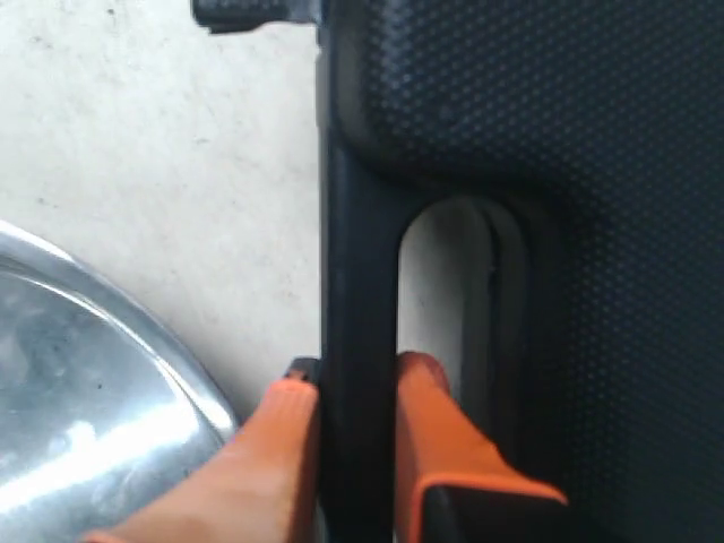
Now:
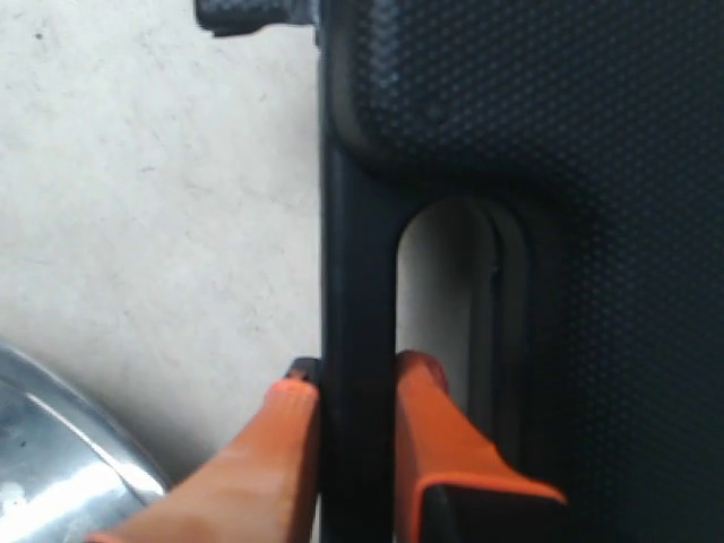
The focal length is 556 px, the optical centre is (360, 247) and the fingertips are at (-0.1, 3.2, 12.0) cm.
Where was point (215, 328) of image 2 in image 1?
[252, 291]
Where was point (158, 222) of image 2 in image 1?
[208, 190]
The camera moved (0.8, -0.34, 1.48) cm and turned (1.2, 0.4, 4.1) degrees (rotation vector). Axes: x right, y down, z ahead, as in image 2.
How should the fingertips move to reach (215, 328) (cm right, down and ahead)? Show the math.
Same point in image 1: (252, 291)
Lens distortion: small
Without the rotation = (252, 291) rotated by (-1.2, -0.4, -4.1) degrees = (252, 311)
Parallax in x = 252 - 215 = 37 px
Pixels from centre = 252 - 360 = -108 px
Depth = (focal length × move right - pixels from centre × move ahead) / parallax = (556 × 0.8 - (-108) × 1.48) / 37 = (444.8 - (-159.84)) / 37 = 604.64 / 37 = 16.3 cm
Right of the camera = (x - centre x) × depth / focal length = (215 - 360) × 16.3 / 556 = -4.3 cm
Down from the camera = (y - centre y) × depth / focal length = (328 - 247) × 16.3 / 556 = 2.4 cm
From the fingertips = (right, down, depth) - fingertips = (-4.3, 2.4, 16.3) - (-0.1, 3.2, 12.0) = (-4.2, -0.8, 4.3) cm
Between the fingers? no
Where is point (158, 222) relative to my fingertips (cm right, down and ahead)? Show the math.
Same point in image 1: (208, 190)
Lens distortion: small
Without the rotation = (208, 190) rotated by (-1.2, -0.4, -4.1) degrees = (201, 213)
Parallax in x = 201 - 158 = 43 px
Pixels from centre = 201 - 360 = -159 px
Depth = (focal length × move right - pixels from centre × move ahead) / parallax = (556 × 0.8 - (-159) × 1.48) / 43 = (444.8 - (-235.32)) / 43 = 680.12 / 43 = 15.8 cm
Right of the camera = (x - centre x) × depth / focal length = (158 - 360) × 15.8 / 556 = -5.7 cm
Down from the camera = (y - centre y) × depth / focal length = (222 - 247) × 15.8 / 556 = -0.7 cm
From the fingertips = (right, down, depth) - fingertips = (-5.7, -0.7, 15.8) - (-0.1, 3.2, 12.0) = (-5.6, -3.9, 3.8) cm
Between the fingers? no
